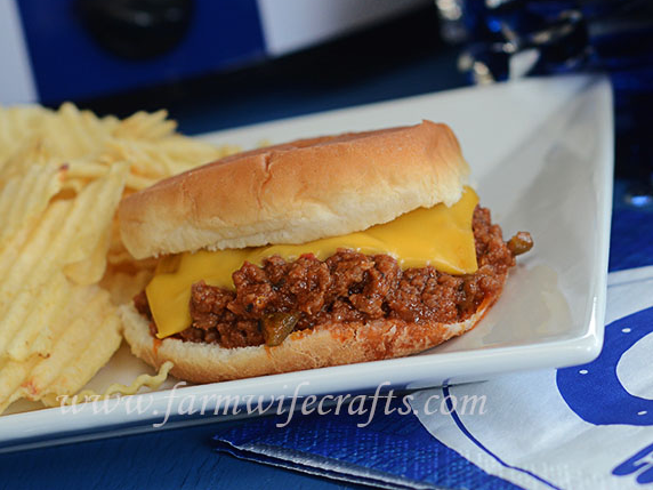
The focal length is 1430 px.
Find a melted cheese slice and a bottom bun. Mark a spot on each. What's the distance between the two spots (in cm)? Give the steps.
Melted cheese slice: at (389, 238), depth ≈ 38.5 cm
Bottom bun: at (291, 350), depth ≈ 37.6 cm
Offset in the image plane ≈ 4.0 cm
Depth offset = 38.5 − 37.6 = 0.9 cm
Total distance = √(offset in the image plane² + depth offset²) = √(4.0² + 0.9²) = 4.1 cm
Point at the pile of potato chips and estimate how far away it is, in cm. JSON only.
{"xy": [34, 251], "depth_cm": 43.1}
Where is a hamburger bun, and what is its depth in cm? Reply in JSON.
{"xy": [298, 217], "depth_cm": 37.9}
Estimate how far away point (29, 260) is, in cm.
42.9
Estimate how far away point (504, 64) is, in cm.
51.8
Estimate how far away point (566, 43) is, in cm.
49.4
